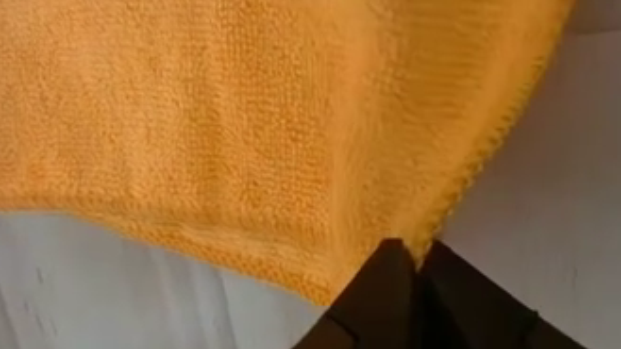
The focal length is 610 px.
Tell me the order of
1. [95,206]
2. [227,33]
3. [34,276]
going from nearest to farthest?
[227,33] → [95,206] → [34,276]

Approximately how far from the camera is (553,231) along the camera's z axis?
0.126 m

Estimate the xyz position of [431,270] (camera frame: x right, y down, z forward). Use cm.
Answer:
(1.8, 1.4, 8.9)

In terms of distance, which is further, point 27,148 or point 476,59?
point 27,148

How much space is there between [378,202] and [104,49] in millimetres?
87

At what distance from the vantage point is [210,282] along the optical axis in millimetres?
184

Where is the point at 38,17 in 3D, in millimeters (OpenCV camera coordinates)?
(-75, -43, 175)

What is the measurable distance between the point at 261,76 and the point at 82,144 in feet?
0.210

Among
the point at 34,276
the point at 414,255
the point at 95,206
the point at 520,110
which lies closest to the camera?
the point at 414,255

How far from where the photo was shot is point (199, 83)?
15.5 centimetres

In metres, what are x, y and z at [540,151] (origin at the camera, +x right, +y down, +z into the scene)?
(0.047, -0.005, 0.122)

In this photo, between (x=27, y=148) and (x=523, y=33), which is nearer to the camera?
(x=523, y=33)

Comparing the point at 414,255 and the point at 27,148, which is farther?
the point at 27,148

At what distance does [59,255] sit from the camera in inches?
8.61

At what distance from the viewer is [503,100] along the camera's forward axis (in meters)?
0.117

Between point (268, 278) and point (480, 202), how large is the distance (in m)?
0.060

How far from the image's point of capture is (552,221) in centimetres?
12.5

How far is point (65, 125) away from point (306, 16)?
8.4 centimetres

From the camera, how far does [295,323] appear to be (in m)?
0.173

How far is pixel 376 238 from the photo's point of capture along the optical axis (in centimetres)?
13.5

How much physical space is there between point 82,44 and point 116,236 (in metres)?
0.062

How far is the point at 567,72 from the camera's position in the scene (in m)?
0.114

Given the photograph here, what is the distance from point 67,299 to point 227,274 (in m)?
0.078
